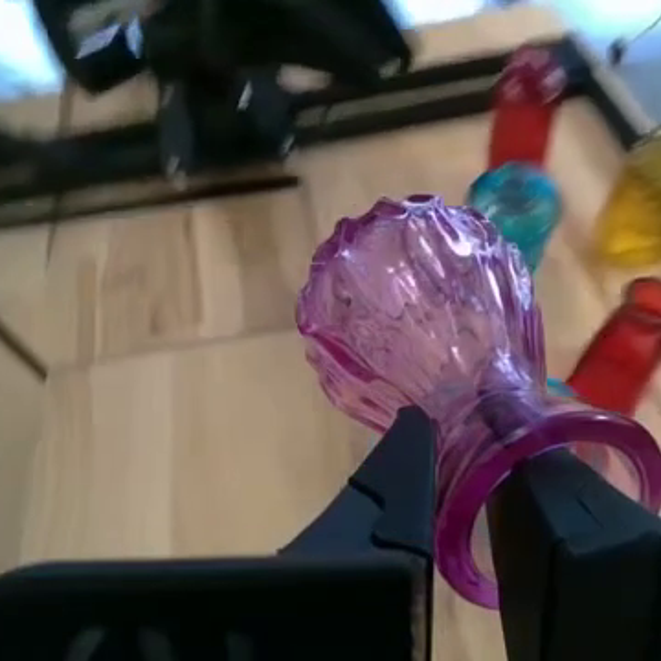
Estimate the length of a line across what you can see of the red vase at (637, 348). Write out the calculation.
Physical span ~ 4.1 cm
Edge pixels: (601, 328), (660, 362)
Span in the image = sqrt((660 - 601)**2 + (362 - 328)**2) = 68 px
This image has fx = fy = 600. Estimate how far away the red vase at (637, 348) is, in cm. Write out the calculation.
Distance = focal length * physical span / span in the image = 600 * 4.1 / 68 = 36.2 cm
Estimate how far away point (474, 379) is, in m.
0.117
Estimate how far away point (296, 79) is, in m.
0.614
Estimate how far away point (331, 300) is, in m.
0.142
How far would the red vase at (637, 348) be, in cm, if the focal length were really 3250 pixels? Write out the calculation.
Distance = focal length * physical span / span in the image = 3250 * 4.1 / 68 = 196.0 cm
